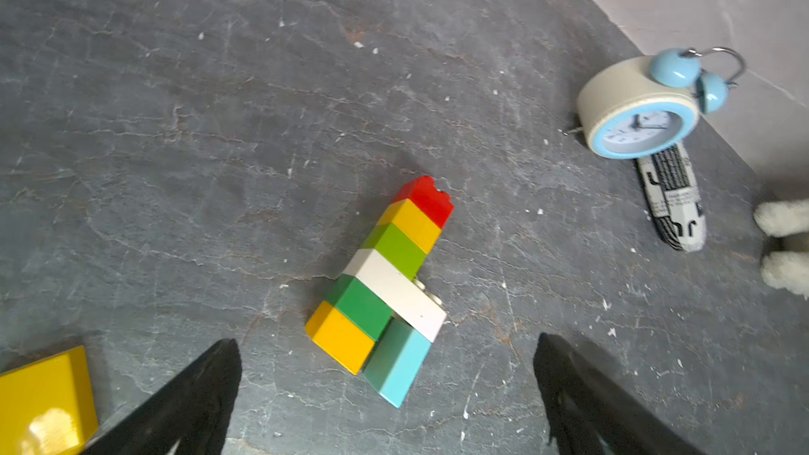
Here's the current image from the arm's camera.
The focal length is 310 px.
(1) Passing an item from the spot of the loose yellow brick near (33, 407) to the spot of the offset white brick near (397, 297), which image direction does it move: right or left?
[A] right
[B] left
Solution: [A] right
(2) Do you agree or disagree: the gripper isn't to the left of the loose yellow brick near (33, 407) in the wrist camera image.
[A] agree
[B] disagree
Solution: [A] agree
